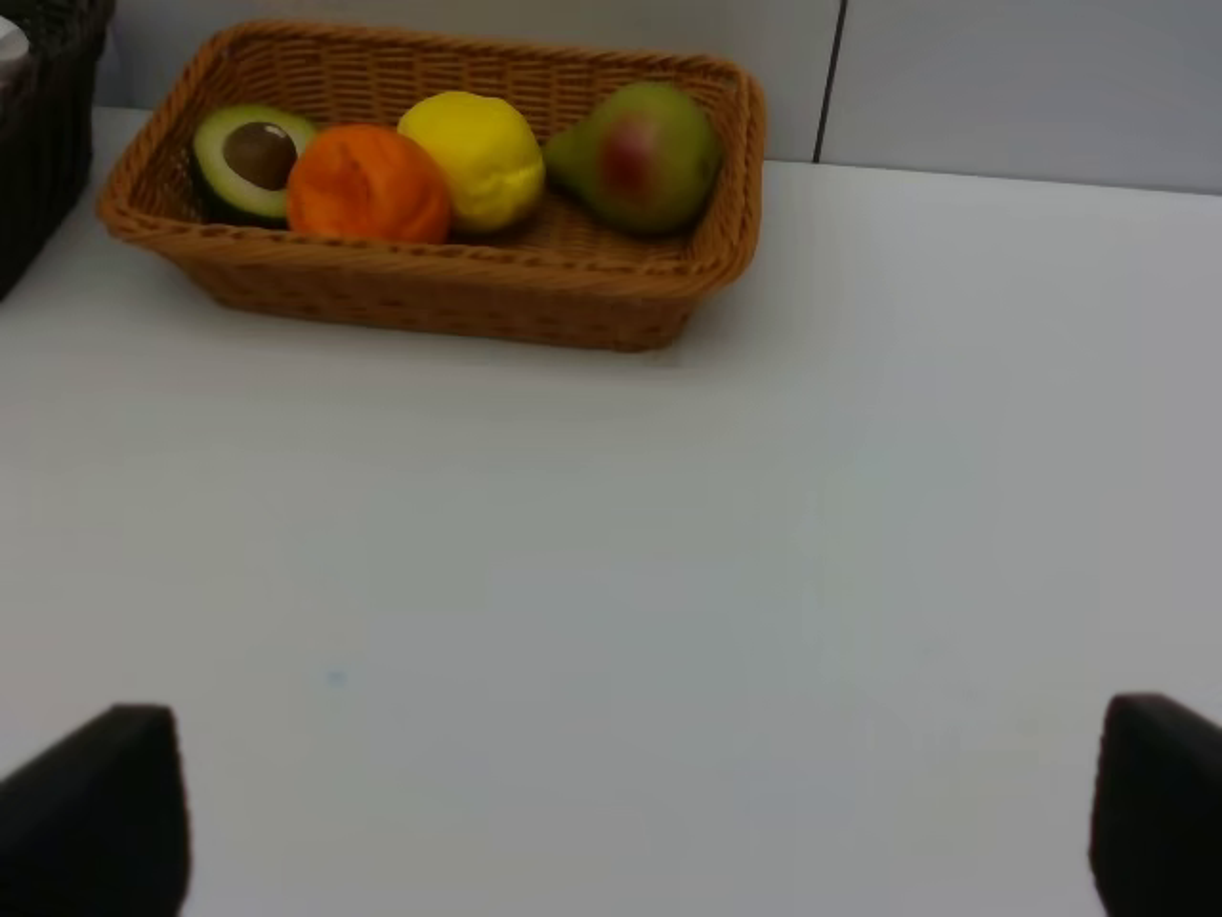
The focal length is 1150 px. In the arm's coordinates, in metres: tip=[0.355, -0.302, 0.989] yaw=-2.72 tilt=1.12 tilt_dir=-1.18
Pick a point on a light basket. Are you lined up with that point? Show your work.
Light basket: pixel (442, 287)
Going straight down, the gripper lands: below the picture
Error right in the picture ≈ -0.063 m
Error up in the picture ≈ 0.329 m
Picture right, in the arm's axes = (cos(yaw), sin(yaw)) = (cos(-2.72), sin(-2.72)) = (-0.912, -0.409)
Picture up, in the arm's axes = (-sin(yaw), cos(yaw)) = (0.409, -0.912)
Move = error right × picture right + error up × picture up = -0.063 × (-0.912, -0.409) + 0.329 × (0.409, -0.912) = (0.192, -0.274) m
Target = tip + move = (0.355, -0.302) + (0.192, -0.274) = (0.547, -0.576) m
Length of the move = √(0.192² + (-0.274)²) = 0.335 m
Lined up (within 0.02 m)? 0.335 ≥ 0.02, so no
